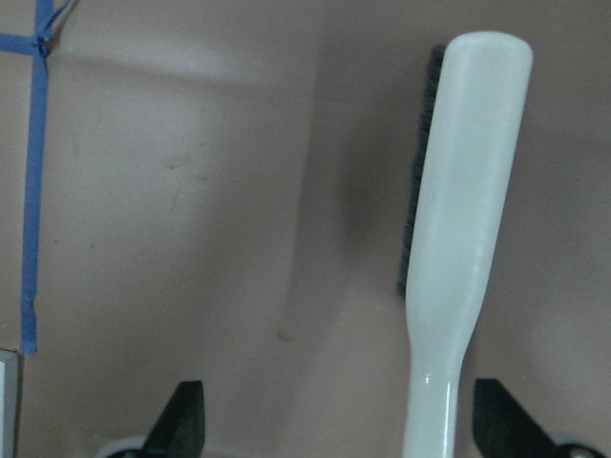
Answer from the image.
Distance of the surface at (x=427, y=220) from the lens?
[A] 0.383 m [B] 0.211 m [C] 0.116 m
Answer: [B] 0.211 m
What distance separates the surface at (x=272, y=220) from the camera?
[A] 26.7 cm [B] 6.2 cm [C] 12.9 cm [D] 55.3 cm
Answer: [A] 26.7 cm
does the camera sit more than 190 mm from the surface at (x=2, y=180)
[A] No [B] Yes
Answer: [B] Yes
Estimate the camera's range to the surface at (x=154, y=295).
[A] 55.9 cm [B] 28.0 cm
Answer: [B] 28.0 cm
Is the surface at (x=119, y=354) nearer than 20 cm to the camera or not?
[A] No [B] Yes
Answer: [A] No
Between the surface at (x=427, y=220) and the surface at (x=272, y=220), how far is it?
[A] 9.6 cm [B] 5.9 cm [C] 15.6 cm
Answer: [A] 9.6 cm
